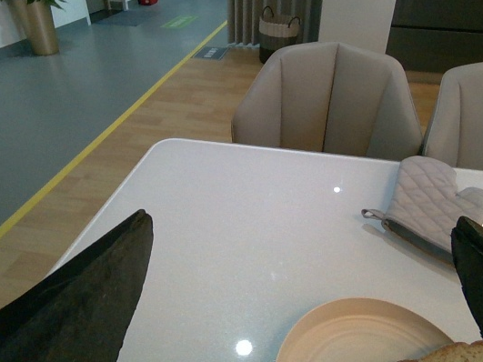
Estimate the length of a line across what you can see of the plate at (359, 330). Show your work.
True span ≈ 17.3 cm
Opposite edges: (290, 329), (440, 329)
Span in the image = 440 - 290 = 150 px
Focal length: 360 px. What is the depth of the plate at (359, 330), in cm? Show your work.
Distance = focal length × true span / span in the image = 360 × 17.3 / 150 = 41.5 cm
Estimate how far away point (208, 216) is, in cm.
61.6
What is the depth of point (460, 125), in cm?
85.0
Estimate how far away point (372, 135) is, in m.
0.888
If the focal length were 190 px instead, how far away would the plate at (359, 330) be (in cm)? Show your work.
Distance = focal length × true span / span in the image = 190 × 17.3 / 150 = 21.9 cm
